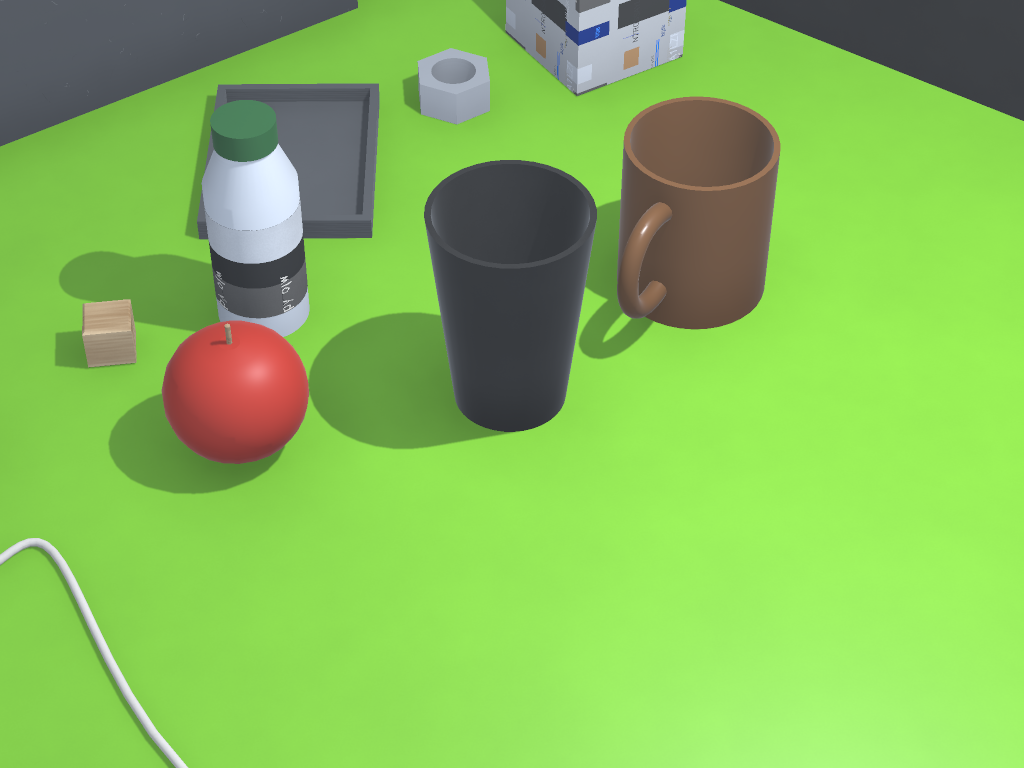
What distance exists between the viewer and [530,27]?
1153mm

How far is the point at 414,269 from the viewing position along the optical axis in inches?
40.53

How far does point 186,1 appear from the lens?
3.684ft

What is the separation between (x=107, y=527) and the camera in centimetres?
90.1

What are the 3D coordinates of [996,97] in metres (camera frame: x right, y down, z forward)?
(0.301, -0.178, 1.262)

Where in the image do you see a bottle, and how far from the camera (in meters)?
(254,221), 0.939 meters

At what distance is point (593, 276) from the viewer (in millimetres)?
1026

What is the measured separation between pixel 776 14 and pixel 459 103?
31.5 cm

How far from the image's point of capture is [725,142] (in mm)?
1002

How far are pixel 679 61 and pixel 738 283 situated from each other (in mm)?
225

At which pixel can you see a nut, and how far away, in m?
[454,86], 1.110 m

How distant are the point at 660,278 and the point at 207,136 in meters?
0.28

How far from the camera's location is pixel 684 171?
1019 mm

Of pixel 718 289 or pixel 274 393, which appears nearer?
pixel 274 393

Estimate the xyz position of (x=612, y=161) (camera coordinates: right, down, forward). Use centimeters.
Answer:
(5.4, -12.0, 109.5)

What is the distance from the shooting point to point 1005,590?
876 millimetres

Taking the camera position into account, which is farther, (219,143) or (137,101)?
(137,101)

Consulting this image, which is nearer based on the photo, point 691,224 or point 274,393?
point 274,393

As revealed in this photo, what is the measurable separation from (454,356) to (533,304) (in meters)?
0.06
